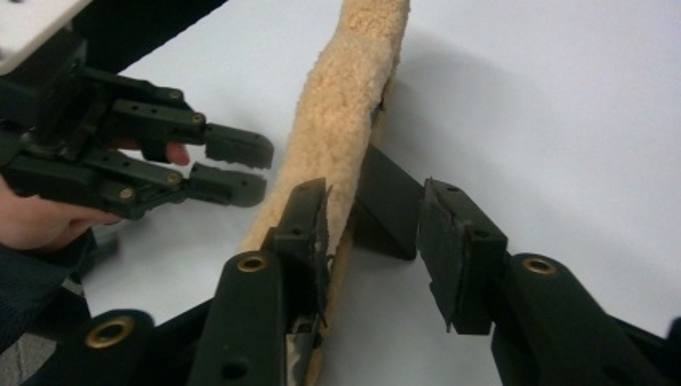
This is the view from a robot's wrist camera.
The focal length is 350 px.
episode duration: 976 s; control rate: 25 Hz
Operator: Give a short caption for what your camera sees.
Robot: Two black grippers near a fuzzy beige object
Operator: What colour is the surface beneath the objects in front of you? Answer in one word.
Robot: White
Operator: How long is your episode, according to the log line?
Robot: 976 s
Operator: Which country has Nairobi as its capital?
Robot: Kenya
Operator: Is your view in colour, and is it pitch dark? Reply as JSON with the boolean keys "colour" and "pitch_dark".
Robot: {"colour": true, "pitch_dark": false}
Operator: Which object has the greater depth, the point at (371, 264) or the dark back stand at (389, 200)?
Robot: The point at (371, 264)
